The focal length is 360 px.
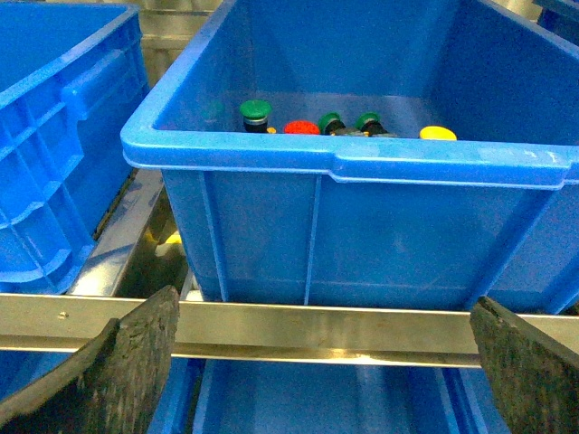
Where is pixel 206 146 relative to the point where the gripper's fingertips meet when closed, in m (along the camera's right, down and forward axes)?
(-0.051, -0.060, 0.082)

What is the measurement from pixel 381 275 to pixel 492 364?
173mm

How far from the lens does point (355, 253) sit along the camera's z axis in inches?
9.74

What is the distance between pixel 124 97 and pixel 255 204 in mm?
286

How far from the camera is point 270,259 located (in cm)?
25.5

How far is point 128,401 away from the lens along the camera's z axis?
3.04 inches

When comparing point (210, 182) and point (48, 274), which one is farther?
point (48, 274)

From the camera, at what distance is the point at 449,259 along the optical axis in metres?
0.247

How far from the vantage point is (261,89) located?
635 millimetres

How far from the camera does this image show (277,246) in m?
0.245

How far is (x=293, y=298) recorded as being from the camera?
0.945 ft

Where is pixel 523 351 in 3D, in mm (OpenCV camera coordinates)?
(54, 30, 82)

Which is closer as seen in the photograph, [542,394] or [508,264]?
[542,394]

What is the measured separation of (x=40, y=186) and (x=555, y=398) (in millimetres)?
328

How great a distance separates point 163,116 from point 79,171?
6.08 inches

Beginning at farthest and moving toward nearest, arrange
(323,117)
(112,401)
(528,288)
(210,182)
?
1. (323,117)
2. (528,288)
3. (210,182)
4. (112,401)

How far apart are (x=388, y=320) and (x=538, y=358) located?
0.202 meters

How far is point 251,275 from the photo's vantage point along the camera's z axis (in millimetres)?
269

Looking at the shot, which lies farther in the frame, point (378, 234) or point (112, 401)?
point (378, 234)

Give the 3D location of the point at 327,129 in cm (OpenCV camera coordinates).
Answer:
(5.5, -13.1, 51.3)

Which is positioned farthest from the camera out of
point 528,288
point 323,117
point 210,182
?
point 323,117

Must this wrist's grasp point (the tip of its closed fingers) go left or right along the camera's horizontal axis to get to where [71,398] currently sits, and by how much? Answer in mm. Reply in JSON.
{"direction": "left", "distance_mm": 47}

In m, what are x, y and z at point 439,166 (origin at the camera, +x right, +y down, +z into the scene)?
(0.075, -0.028, 0.179)

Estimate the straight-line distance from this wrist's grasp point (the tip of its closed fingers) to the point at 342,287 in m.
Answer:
0.181

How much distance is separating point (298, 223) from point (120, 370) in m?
0.162

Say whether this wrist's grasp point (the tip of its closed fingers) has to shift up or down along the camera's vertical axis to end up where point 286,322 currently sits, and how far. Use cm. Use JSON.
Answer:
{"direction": "down", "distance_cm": 5.7}

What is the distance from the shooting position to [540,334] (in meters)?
0.085
